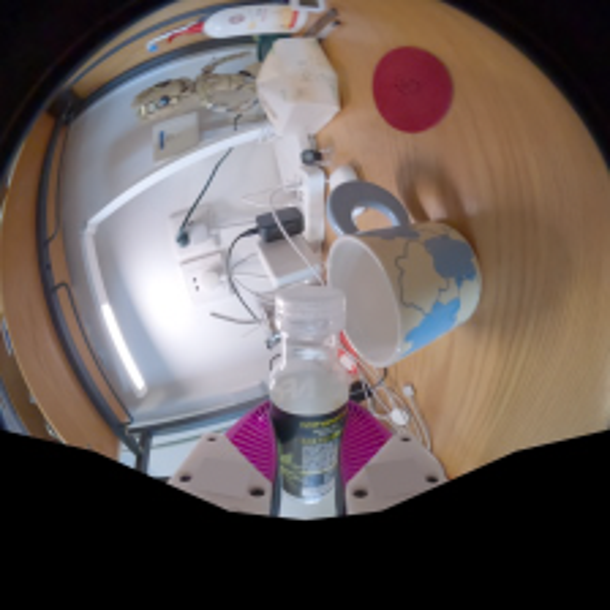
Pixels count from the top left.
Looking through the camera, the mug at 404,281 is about 10.5 cm away.
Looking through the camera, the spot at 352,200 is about 16.4 cm away.
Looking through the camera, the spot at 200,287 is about 41.4 cm away.
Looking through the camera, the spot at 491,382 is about 13.5 cm away.
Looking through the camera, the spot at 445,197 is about 13.7 cm away.
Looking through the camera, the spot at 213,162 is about 35.5 cm away.
